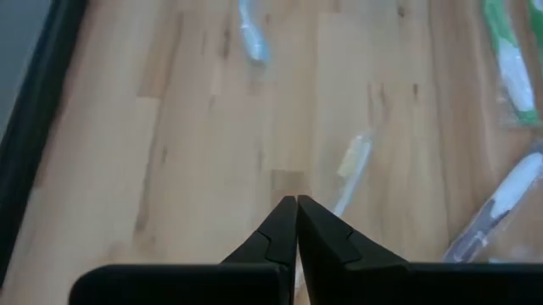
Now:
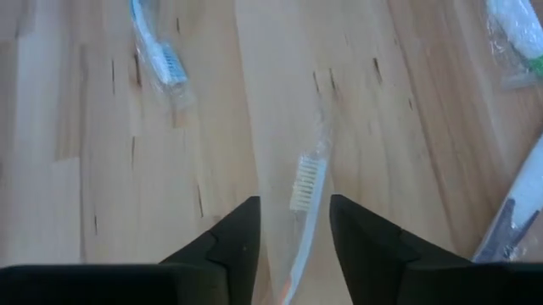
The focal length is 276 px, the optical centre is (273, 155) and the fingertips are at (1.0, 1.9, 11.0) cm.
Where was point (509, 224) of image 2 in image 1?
[488, 216]
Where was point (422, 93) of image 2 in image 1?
[444, 117]
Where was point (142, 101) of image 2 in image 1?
[226, 68]
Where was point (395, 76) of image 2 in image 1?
[428, 101]
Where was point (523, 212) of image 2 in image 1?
[499, 209]
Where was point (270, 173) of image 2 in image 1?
[324, 147]
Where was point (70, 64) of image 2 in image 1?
[166, 24]
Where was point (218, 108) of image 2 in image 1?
[291, 88]
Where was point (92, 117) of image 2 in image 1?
[178, 70]
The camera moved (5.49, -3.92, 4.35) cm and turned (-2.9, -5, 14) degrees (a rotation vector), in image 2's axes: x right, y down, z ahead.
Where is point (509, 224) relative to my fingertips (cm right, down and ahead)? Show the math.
Same point in image 1: (488, 216)
Lens distortion: small
Corrected for the turn = (488, 216) rotated by (2.9, 5, -14) degrees = (536, 145)
Disparity in y = 145 - 224 = -79 px
Pixels from centre = 145 - 155 = -10 px
Depth = (focal length * move down - pixels from centre * move ahead) / disparity = (276 * (-3.92) - (-10) * 4.35) / (-79) = (-1081.92 - (-43.5)) / (-79) = -1038.42 / (-79) = 13.1 cm
Right of the camera ≈ 11.4 cm
Down from the camera ≈ 3.4 cm
From the fingertips = (right, down, depth) - fingertips = (11.4, 3.4, 13.1) - (1.0, 1.9, 11.0) = (10.4, 1.5, 2.1) cm
If I closed now, would that point be between the fingertips? no
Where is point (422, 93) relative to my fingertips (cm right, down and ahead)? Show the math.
Same point in image 1: (444, 117)
Lens distortion: small
Corrected for the turn = (444, 117) rotated by (2.9, 5, -14) degrees = (464, 54)
Disparity in x = 464 - 422 = 42 px
Pixels from centre = 464 - 273 = 191 px
Depth = (focal length * move right - pixels from centre * move ahead) / disparity = (276 * 5.49 - 191 * 4.35) / 42 = (1515.24 - 830.85) / 42 = 684.39 / 42 = 16.3 cm
Right of the camera = (x - centre x) * depth / focal length = (422 - 273) * 16.3 / 276 = 8.8 cm
Down from the camera = (y - centre y) * depth / focal length = (93 - 155) * 16.3 / 276 = -3.7 cm
From the fingertips = (right, down, depth) - fingertips = (8.8, -3.7, 16.3) - (1.0, 1.9, 11.0) = (7.8, -5.6, 5.3) cm
If I closed now, would that point be between the fingertips? no
